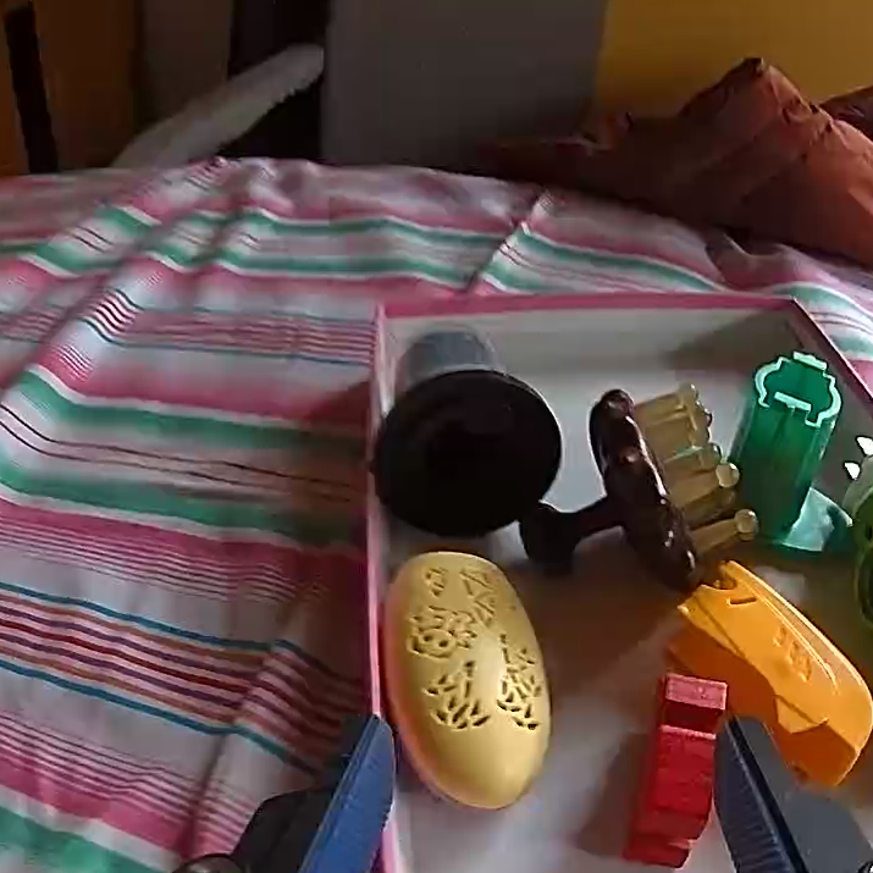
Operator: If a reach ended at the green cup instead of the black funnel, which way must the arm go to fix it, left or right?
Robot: left
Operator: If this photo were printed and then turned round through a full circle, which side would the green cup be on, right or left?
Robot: right
